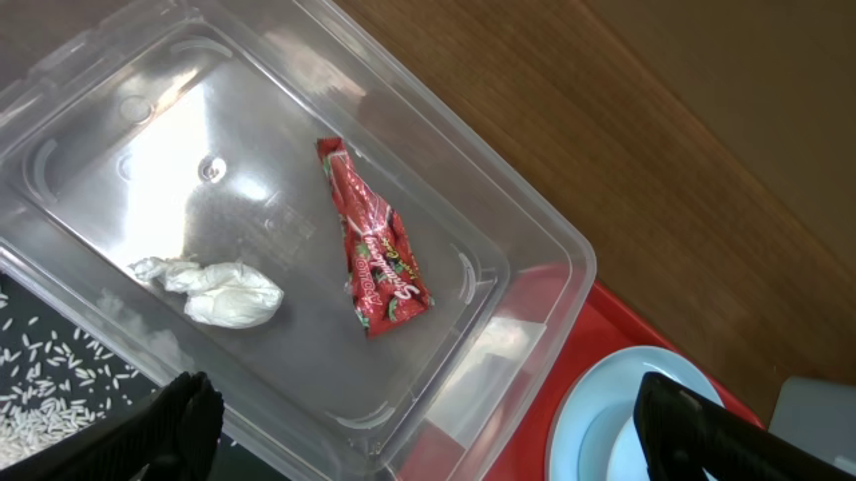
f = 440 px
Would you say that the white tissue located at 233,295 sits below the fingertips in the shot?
No.
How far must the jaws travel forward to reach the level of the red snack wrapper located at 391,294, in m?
0.180 m along the approach axis.
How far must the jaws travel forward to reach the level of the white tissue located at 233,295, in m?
0.137 m along the approach axis.
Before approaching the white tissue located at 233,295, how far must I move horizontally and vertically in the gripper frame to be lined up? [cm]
The sideways and vertical offset from the gripper's axis to the white tissue located at 233,295 is 11.1 cm to the left and 6.4 cm down.
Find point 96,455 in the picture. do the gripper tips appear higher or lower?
In the picture, the gripper tips appear higher than point 96,455.
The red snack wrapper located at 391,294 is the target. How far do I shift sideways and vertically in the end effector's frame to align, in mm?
Go 26 mm to the left and 90 mm down.
